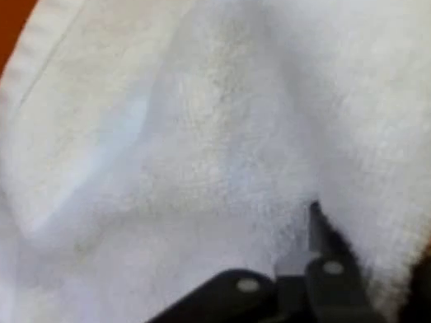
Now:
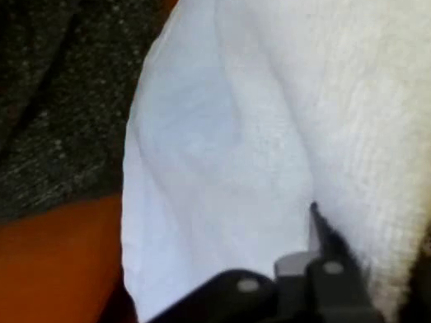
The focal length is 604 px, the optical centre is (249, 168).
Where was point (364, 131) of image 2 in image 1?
moved
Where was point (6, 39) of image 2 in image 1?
out of view
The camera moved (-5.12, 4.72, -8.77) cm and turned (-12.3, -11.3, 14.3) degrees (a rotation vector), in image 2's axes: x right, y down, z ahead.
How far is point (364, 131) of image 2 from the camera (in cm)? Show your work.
Same point in image 1: it moved, so can't triangulate
Estimated depth ≈ 14.5 cm
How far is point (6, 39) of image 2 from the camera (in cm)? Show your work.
Same point in image 1: out of view, so can't triangulate
Estimated depth ≈ 24.3 cm
